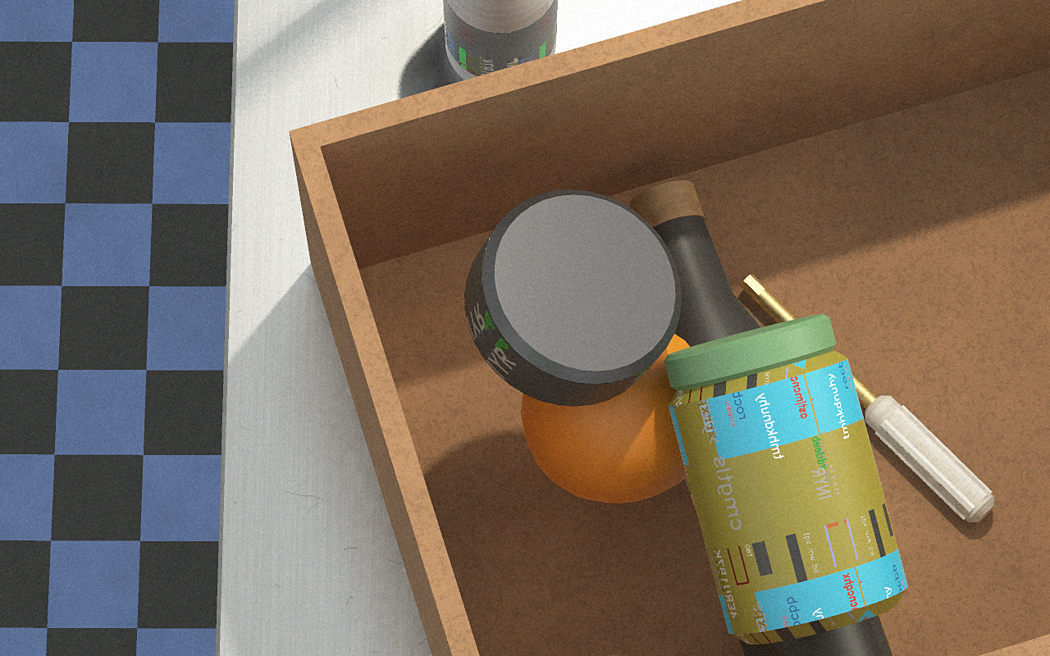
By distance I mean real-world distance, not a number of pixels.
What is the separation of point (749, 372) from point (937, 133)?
252mm

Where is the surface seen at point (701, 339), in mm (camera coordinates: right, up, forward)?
(76, -5, 1631)

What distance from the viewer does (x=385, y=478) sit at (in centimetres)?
158.8

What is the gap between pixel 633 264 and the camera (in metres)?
1.54

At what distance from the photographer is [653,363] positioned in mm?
1564

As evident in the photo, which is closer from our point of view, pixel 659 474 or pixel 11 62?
pixel 659 474

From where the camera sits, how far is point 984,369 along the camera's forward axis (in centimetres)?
168.2

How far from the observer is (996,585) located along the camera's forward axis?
1652mm

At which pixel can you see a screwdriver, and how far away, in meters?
(903,433), 1.656 meters

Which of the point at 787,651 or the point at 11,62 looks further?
the point at 11,62

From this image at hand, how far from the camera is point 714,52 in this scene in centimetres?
157.4

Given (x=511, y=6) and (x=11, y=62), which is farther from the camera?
(x=11, y=62)

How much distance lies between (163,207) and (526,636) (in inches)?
35.59

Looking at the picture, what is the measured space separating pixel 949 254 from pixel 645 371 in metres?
0.22

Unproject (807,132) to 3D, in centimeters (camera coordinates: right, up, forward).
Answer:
(12.8, 8.9, 170.8)

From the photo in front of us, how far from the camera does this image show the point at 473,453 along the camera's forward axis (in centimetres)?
167.0

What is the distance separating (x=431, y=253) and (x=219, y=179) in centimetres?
81.6

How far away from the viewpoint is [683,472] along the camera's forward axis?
1579mm
